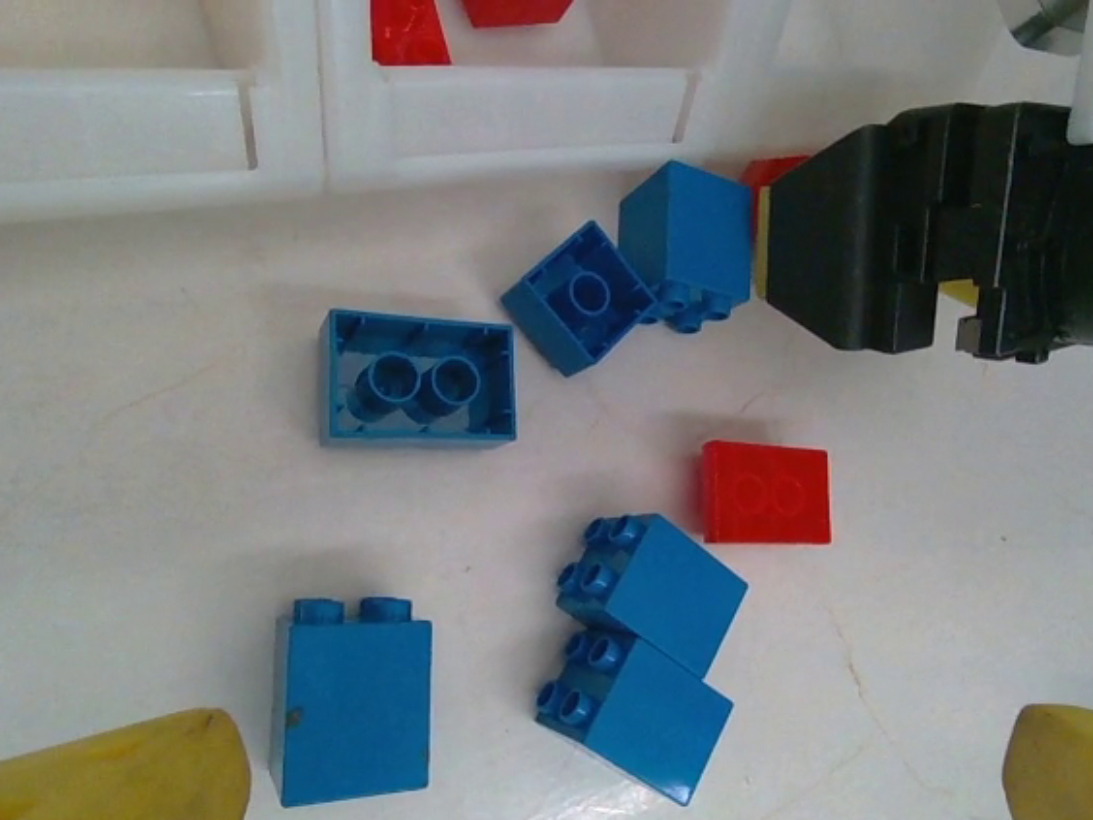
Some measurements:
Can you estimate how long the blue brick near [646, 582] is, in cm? 4.7
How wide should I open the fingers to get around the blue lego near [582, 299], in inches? 1.4
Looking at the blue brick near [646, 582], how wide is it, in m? 0.031
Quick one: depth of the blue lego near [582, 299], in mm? 228
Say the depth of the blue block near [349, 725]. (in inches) 6.6
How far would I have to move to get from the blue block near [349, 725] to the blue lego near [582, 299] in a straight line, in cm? 13.2
